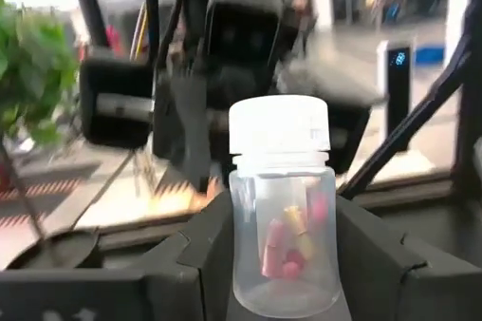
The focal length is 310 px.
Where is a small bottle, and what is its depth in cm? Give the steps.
Pixel: (287, 283)
Opposite edges: (234, 208), (334, 205)
Apparent size = √((334 - 234)² + (208 - 205)²) = 100 px
Real size ≈ 3.0 cm
Distance = focal length × real size / apparent size = 310 × 3.0 / 100 = 9.3 cm
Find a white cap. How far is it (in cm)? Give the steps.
Pixel: (278, 122)
Opposite edges: (229, 126), (327, 122)
Apparent size = √((327 - 229)² + (126 - 122)²) = 98 px
Real size ≈ 3.1 cm
Distance = focal length × real size / apparent size = 310 × 3.1 / 98 = 9.8 cm
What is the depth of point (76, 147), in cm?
367.7
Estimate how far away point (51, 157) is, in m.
3.567
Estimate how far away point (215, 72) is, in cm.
19.5
